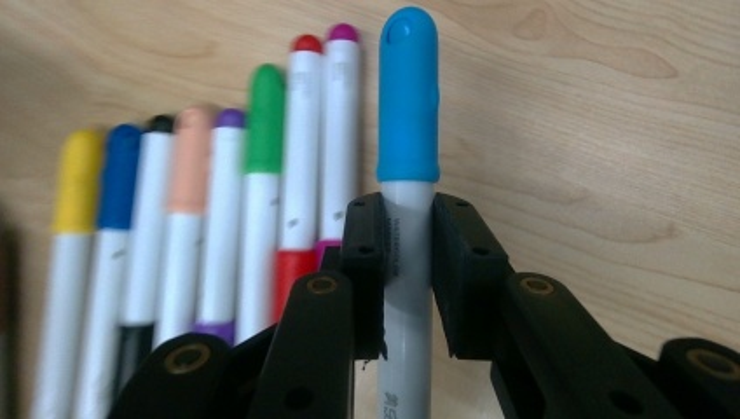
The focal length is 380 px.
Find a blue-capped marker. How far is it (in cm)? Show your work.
Position in the image: (93, 395)
Opposite edges: (93, 269), (123, 273)
Size in pixels = sqrt((123 - 93)^2 + (273 - 269)^2) = 30 px
Real size ≈ 1.3 cm
Distance from the camera = focal length * real size / size in pixels = 380 * 1.3 / 30 = 16.5 cm
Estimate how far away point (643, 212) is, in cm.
14.5
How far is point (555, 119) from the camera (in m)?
0.153
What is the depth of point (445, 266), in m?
0.087
